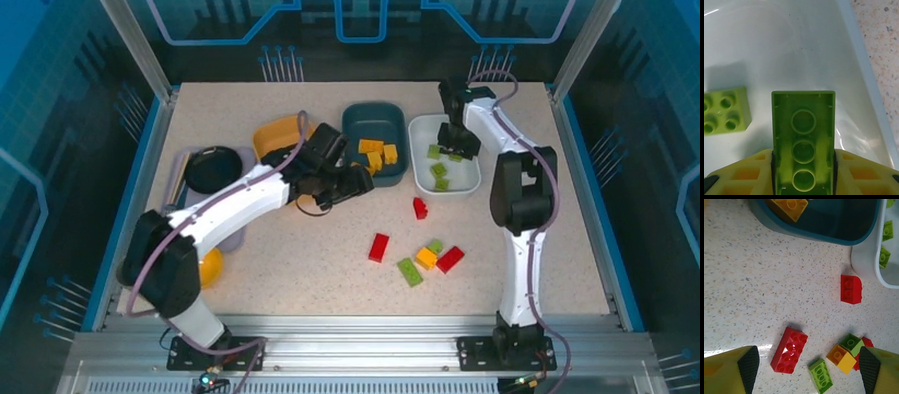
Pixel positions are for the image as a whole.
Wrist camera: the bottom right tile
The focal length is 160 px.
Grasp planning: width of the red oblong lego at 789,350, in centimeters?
3.6 cm, roughly.
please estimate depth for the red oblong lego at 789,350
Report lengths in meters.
Approximately 0.231 m.
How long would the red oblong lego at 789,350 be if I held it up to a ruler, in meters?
It comes to about 0.065 m.
